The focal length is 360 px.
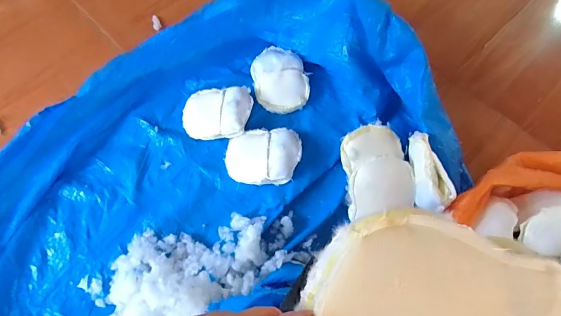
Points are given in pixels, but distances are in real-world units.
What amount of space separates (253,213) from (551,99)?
2.829 feet

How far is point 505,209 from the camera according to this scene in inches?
28.15

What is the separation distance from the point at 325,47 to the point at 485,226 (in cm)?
56.8

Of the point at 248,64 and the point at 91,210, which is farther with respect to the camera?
the point at 248,64

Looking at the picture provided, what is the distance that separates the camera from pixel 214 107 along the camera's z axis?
2.945ft

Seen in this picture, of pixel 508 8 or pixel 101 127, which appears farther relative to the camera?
pixel 508 8

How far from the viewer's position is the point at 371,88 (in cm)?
89.7

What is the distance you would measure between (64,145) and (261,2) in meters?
0.61

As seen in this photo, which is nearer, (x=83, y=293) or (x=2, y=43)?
(x=83, y=293)

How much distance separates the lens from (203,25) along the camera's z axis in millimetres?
911

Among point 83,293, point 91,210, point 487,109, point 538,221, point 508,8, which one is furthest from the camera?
point 508,8

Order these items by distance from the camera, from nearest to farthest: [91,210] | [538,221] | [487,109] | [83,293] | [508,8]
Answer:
[538,221] → [83,293] → [91,210] → [487,109] → [508,8]

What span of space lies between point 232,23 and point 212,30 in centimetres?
5.7

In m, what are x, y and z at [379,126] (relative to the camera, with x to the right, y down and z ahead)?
(0.225, -0.071, 0.807)

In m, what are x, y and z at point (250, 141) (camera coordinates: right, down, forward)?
(-0.073, -0.040, 0.872)

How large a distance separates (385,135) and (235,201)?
381mm

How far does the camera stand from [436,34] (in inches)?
42.53

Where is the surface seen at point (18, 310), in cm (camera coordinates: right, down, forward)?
(-57.0, 33.1, 77.4)

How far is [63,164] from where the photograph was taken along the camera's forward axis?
878 millimetres

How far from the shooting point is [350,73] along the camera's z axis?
886 mm

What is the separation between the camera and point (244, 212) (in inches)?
32.75

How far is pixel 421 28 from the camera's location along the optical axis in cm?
109.8

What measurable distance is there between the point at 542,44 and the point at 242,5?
900mm
